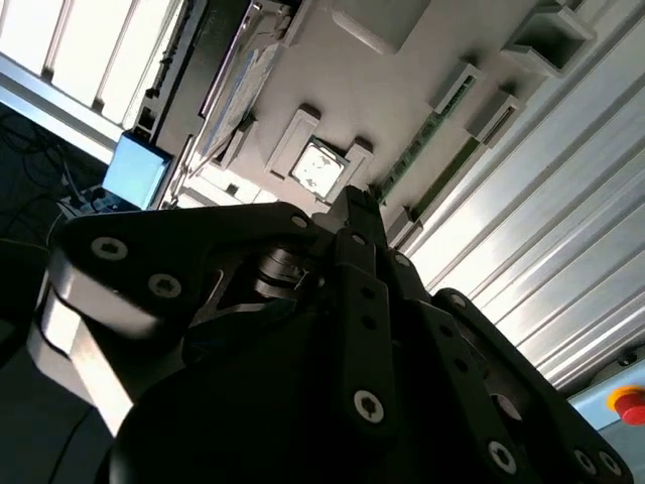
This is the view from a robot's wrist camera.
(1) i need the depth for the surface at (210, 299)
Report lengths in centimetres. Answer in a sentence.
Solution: Seen from the camera, the surface at (210, 299) lies at a depth of 9.7 centimetres.
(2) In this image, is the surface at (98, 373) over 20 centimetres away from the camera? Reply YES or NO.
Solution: NO
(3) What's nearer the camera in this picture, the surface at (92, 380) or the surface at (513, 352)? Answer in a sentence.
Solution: Of the two, the surface at (92, 380) and the surface at (513, 352), the one nearest the camera is the surface at (92, 380).
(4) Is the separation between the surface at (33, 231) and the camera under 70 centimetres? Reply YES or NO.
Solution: NO
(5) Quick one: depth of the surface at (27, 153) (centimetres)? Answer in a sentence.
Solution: Looking through the camera, the surface at (27, 153) is about 115.6 centimetres away.
